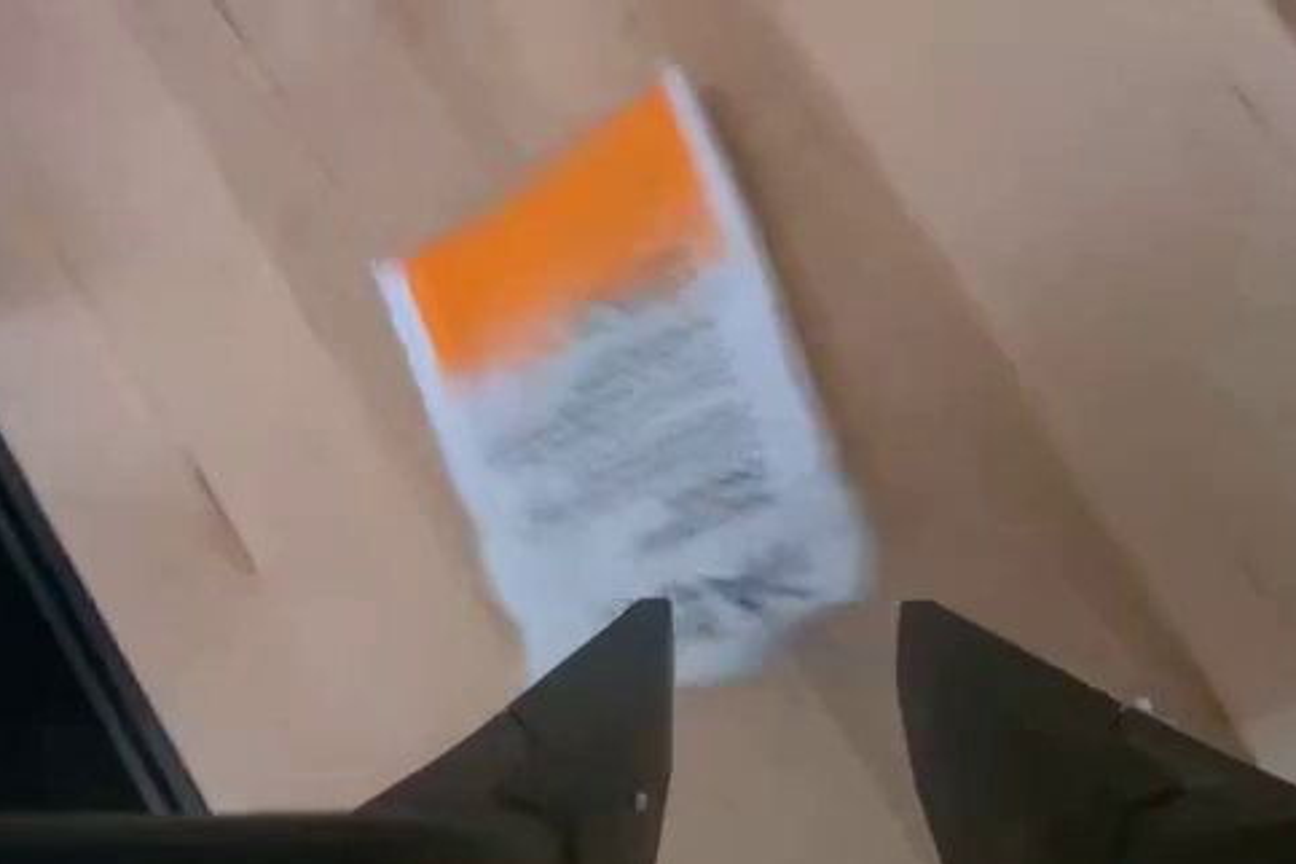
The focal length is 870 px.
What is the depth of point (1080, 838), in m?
0.066
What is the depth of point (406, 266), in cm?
14.8
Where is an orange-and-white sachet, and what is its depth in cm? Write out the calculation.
Location: (621, 382)
Endpoints: (532, 179), (732, 678)
Size in the image = √((732 - 532)² + (678 - 179)²) = 538 px
True size ≈ 8.3 cm
Depth = focal length · true size / size in the image = 870 · 8.3 / 538 = 13.4 cm
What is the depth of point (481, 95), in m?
0.137
